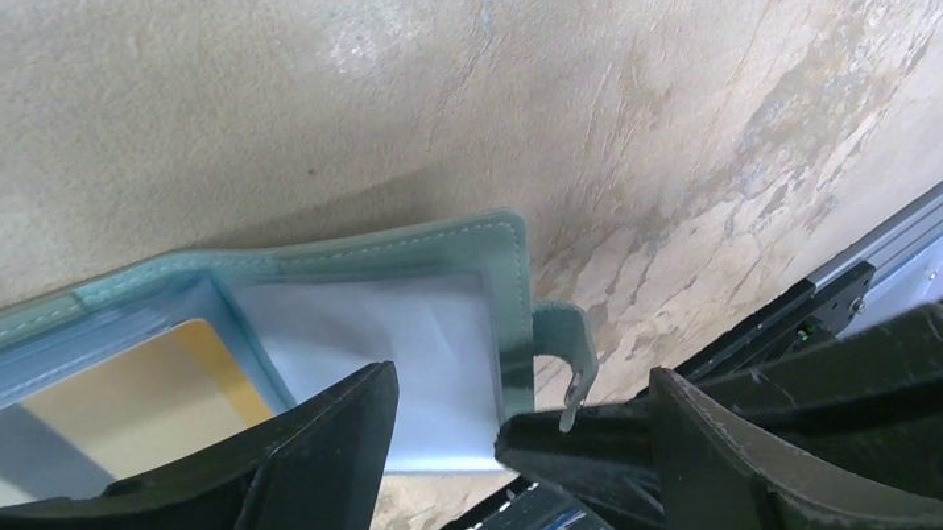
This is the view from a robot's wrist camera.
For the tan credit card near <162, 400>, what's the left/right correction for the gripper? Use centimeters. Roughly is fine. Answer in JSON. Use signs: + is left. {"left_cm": 9}
